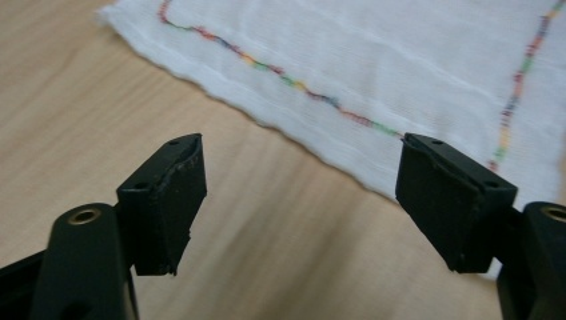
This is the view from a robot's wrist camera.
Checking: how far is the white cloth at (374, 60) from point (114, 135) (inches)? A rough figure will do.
6in
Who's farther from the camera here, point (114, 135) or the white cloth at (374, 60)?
The white cloth at (374, 60)
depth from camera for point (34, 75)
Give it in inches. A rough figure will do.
6in
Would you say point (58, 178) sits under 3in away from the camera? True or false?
False
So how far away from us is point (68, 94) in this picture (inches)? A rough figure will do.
6in
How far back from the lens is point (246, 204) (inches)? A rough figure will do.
5in
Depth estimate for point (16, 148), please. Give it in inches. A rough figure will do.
6in
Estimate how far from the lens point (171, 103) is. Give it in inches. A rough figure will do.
6in
